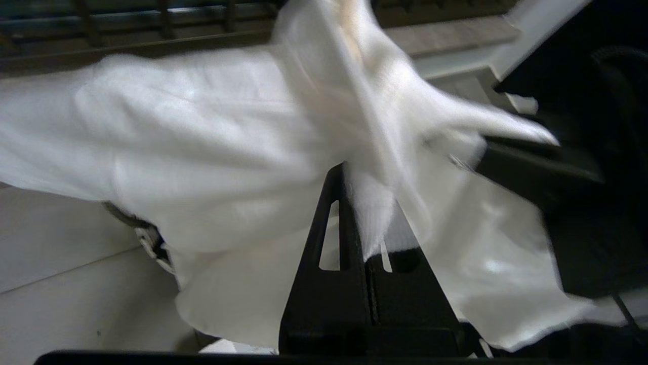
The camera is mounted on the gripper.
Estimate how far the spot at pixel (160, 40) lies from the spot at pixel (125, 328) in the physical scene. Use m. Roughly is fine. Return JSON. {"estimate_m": 0.64}
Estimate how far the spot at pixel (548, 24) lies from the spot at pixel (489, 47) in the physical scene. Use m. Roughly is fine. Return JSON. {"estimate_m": 0.18}
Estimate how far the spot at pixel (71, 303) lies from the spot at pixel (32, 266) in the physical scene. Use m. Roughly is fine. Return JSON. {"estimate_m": 0.12}
